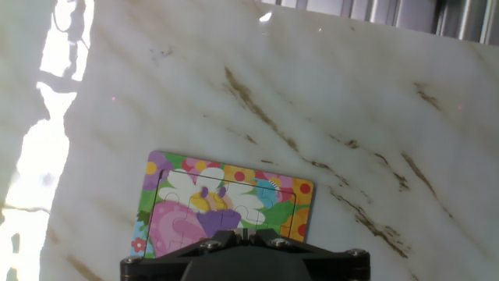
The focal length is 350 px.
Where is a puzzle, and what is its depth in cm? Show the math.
Pixel: (205, 197)
Edges: (140, 202), (304, 233)
Apparent span = √((304 - 140)² + (233 - 202)²) = 167 px
True span ≈ 14.8 cm
Depth = focal length · true span / apparent span = 350 · 14.8 / 167 = 31.0 cm
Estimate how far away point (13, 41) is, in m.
0.317
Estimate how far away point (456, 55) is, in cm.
31.0
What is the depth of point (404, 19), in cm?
31.4
